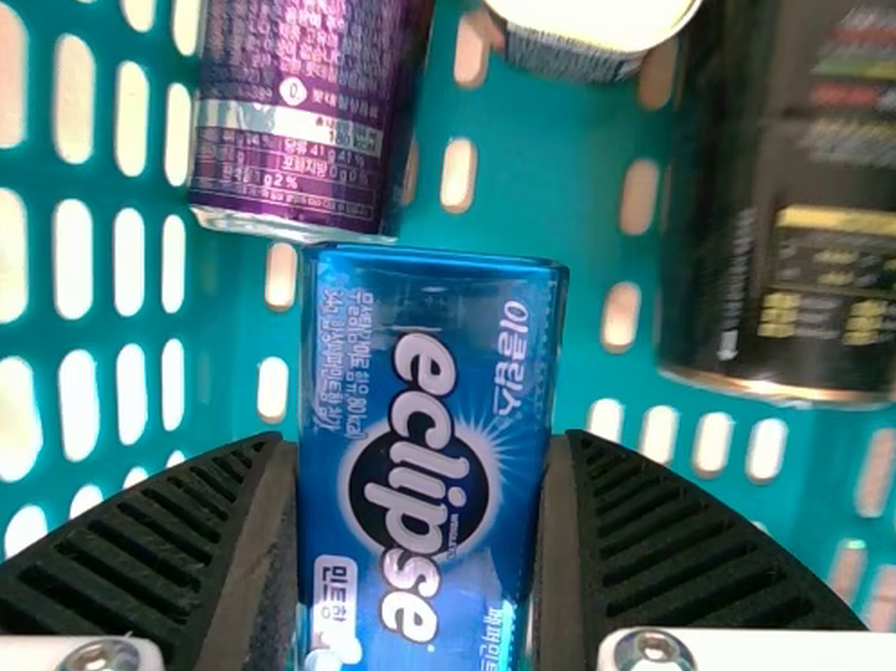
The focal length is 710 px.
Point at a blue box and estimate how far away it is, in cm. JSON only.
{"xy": [429, 347], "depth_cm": 10.4}
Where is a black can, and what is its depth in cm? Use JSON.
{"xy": [835, 83], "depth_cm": 14.9}
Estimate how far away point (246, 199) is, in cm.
16.9
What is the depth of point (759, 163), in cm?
15.7
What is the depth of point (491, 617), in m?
0.11
